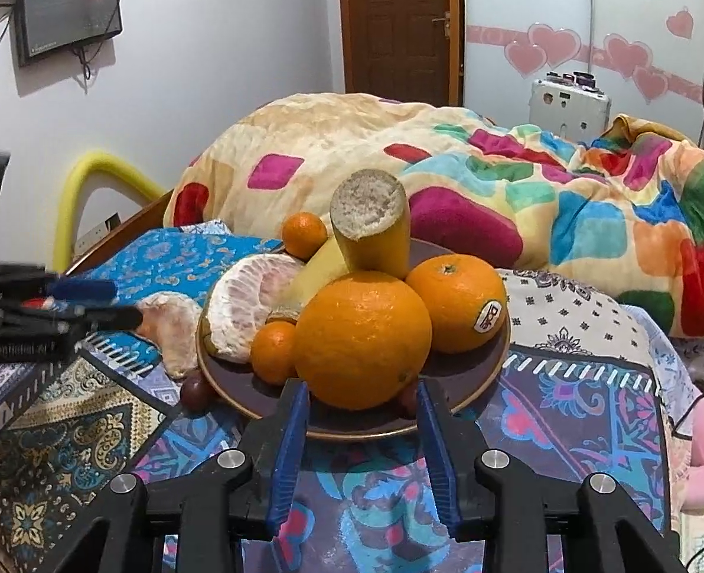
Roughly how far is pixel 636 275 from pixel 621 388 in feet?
0.932

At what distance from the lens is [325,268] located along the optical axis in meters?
0.228

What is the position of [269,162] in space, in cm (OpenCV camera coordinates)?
(-14.5, -21.7, 60.6)

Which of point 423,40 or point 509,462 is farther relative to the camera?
point 423,40

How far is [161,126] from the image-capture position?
4.139ft

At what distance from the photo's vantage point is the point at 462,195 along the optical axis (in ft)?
1.404

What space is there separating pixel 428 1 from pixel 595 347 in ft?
8.577

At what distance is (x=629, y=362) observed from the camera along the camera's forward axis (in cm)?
18.4

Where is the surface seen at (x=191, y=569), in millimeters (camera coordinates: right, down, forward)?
(-28, 47, 43)

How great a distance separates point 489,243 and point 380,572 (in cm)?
36.8

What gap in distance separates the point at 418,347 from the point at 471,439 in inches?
2.57

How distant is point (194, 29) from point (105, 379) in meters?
1.674

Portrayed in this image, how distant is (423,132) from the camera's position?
735 millimetres

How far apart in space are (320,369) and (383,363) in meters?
0.026

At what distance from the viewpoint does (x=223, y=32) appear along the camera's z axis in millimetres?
1393

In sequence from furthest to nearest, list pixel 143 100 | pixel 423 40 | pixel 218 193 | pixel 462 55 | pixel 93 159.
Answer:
pixel 423 40, pixel 462 55, pixel 143 100, pixel 93 159, pixel 218 193

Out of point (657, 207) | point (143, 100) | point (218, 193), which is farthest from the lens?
point (143, 100)

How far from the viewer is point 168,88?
122.6 cm

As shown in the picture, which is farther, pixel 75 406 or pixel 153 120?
pixel 153 120

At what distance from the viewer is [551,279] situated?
0.250m

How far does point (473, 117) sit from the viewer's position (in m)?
0.884

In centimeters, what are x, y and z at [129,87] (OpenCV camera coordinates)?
(-84.7, -76.6, 104.8)

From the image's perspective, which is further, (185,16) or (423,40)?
(423,40)
